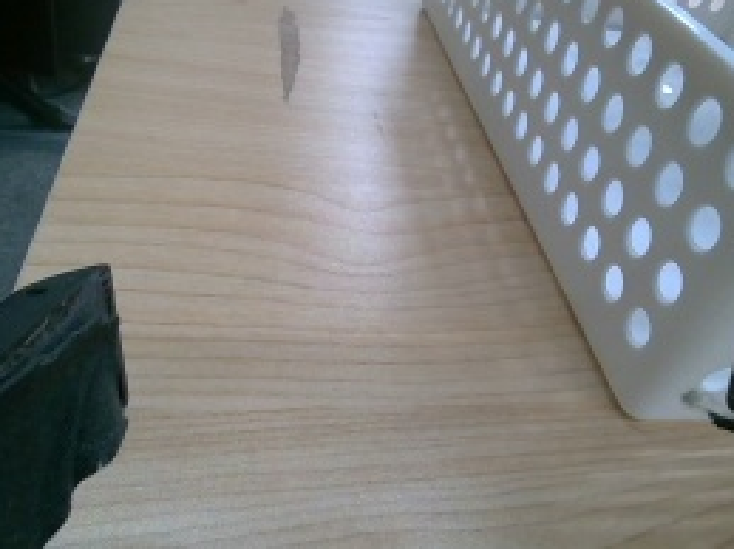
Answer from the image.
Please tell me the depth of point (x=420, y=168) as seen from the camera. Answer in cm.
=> Its depth is about 26.5 cm.
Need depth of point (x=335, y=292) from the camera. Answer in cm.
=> 20.4 cm, roughly.
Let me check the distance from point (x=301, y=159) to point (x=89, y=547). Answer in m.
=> Just about 0.165 m.
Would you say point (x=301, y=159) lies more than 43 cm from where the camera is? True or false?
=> False.
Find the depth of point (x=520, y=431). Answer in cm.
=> 17.7 cm.
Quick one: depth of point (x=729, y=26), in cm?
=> 36.1 cm or so.
